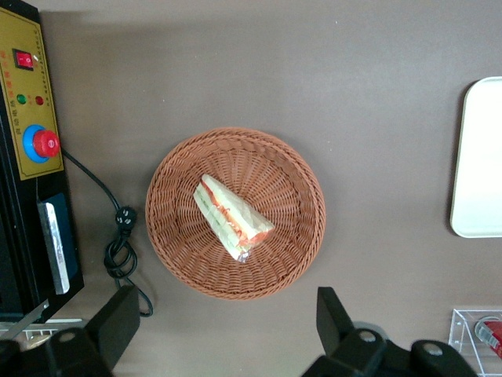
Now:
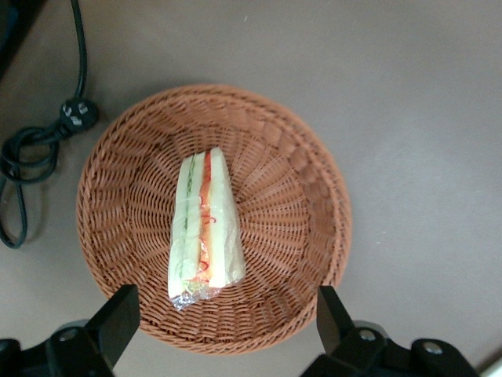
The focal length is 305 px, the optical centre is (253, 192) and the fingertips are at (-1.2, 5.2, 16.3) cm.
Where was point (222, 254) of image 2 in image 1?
[244, 221]
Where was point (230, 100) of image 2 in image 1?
[189, 147]
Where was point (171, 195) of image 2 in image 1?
[202, 218]
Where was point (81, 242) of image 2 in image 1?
[179, 278]
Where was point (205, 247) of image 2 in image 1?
[233, 224]
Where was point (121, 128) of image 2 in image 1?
[152, 204]
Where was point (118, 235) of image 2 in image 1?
[195, 262]
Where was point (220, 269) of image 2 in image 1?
[248, 228]
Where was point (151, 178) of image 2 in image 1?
[186, 218]
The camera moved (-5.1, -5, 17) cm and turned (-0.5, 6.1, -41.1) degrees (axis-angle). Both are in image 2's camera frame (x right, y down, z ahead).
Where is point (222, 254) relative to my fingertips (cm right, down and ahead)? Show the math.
Match in image 1: (244, 221)
Lens distortion: small
Without the rotation = (244, 221) rotated by (0.5, -6.1, 41.1) degrees = (198, 194)
Disparity in y = 194 − 254 = -60 px
Pixels from centre = 194 − 192 = 2 px
Depth = (focal length × move down − pixels from centre × move ahead) / disparity = (305 × (-5) − 2 × 17) / (-60) = (-1525 − 34) / (-60) = -1559 / (-60) = 26.0 cm
Right of the camera = (x − centre x) × depth / focal length = (222 − 253) × 26.0 / 305 = -2.6 cm
Down from the camera = (y − centre y) × depth / focal length = (254 − 192) × 26.0 / 305 = 5.3 cm
Offset = (right, down, depth) − fingertips = (-2.6, 5.3, 26.0) − (-1.2, 5.2, 16.3) = (-1.4, 0.1, 9.7) cm
Between the fingers? no
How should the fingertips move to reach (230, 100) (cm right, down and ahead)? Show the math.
Match in image 1: (189, 147)
Lens distortion: small
Without the rotation = (189, 147) rotated by (0.5, -6.1, 41.1) degrees = (205, 100)
Disparity in x = 205 − 230 = -25 px
Pixels from centre = 205 − 253 = -48 px
Depth = (focal length × move right − pixels from centre × move ahead) / disparity = (305 × (-5.1) − (-48) × 17) / (-25) = (-1555.5 − (-816)) / (-25) = -739.5 / (-25) = 29.6 cm
Right of the camera = (x − centre x) × depth / focal length = (230 − 253) × 29.6 / 305 = -2.2 cm
Down from the camera = (y − centre y) × depth / focal length = (100 − 192) × 29.6 / 305 = -8.9 cm
Offset = (right, down, depth) − fingertips = (-2.2, -8.9, 29.6) − (-1.2, 5.2, 16.3) = (-1.0, -14.1, 13.3) cm
Between the fingers? no
